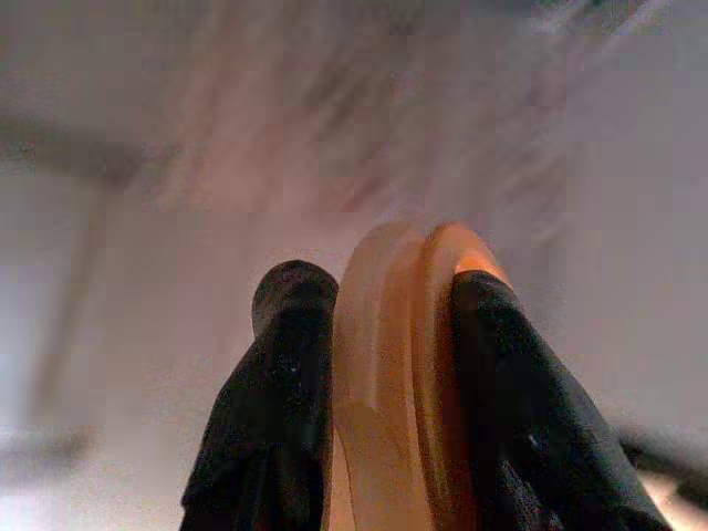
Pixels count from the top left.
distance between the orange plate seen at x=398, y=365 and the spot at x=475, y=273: 2.9 cm
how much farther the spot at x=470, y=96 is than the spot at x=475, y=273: 65.8 cm
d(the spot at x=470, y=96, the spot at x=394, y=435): 77.0 cm
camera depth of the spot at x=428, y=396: 6.7 cm
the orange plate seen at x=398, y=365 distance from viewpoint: 7.1 cm
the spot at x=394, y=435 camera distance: 6.6 cm
